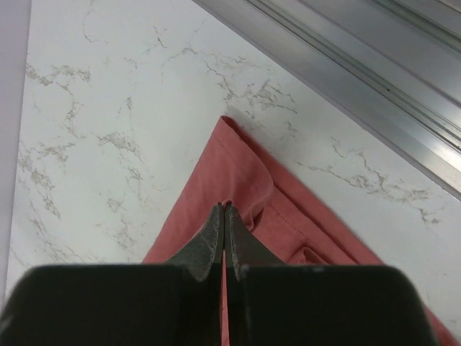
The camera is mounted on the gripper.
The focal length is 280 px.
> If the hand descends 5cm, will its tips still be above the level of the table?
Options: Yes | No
Yes
